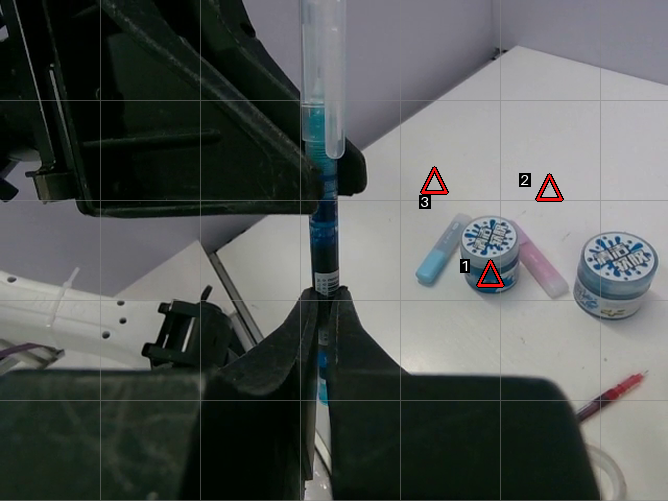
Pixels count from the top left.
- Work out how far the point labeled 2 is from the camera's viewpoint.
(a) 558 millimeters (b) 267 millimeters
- (a)
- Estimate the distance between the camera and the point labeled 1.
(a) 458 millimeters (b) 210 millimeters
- (a)
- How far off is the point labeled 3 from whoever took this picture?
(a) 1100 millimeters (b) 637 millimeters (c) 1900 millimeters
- (b)
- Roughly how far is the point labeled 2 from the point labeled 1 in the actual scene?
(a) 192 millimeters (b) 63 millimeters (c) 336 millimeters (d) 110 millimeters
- (a)
